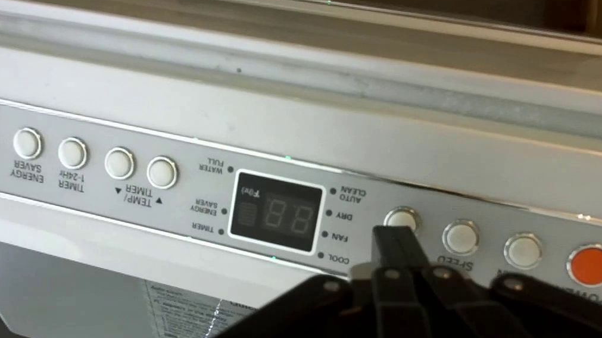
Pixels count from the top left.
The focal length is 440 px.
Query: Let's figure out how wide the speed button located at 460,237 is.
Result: 0.016 m.
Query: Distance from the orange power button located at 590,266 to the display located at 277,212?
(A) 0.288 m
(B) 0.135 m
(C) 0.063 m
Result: B
